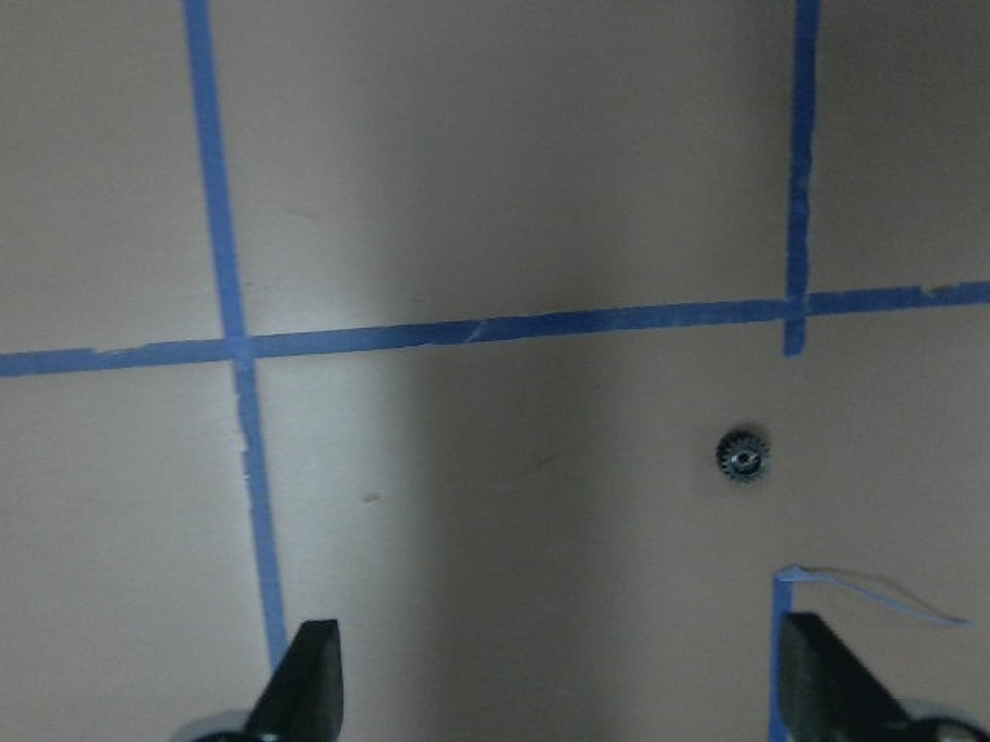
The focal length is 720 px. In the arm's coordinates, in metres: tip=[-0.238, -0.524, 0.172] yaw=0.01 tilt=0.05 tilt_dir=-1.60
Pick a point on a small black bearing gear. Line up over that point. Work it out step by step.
Small black bearing gear: pixel (744, 452)
Going straight down, the gripper lands at: (529, 442)
Offset right in the picture ≈ 0.097 m
Offset up in the picture ≈ -0.006 m
Picture right, in the arm's axes = (cos(yaw), sin(yaw)) = (cos(0.01), sin(0.01)) = (1.000, 0.010)
Picture up, in the arm's axes = (-sin(yaw), cos(yaw)) = (-0.010, 1.000)
Move = offset right * picture right + offset up * picture up = 0.097 * (1.000, 0.010) + (-0.006) * (-0.010, 1.000) = (0.097, -0.005) m
Target = tip + move = (-0.238, -0.524) + (0.097, -0.005) = (-0.141, -0.529) m
Distance to move = sqrt(0.097^2 + (-0.005)^2) = 0.097 m
Already lined up (within 0.02 m)? 0.097 >= 0.02, so no
